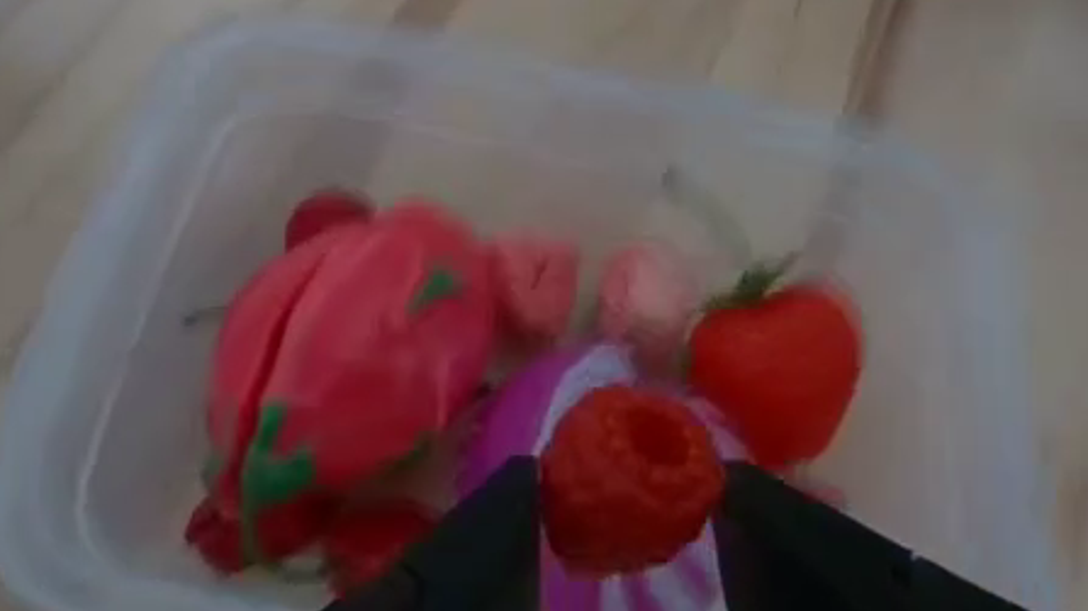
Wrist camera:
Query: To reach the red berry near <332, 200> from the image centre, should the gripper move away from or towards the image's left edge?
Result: Towards.
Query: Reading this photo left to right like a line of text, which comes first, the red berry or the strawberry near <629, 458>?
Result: The red berry.
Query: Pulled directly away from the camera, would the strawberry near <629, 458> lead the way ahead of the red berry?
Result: No.
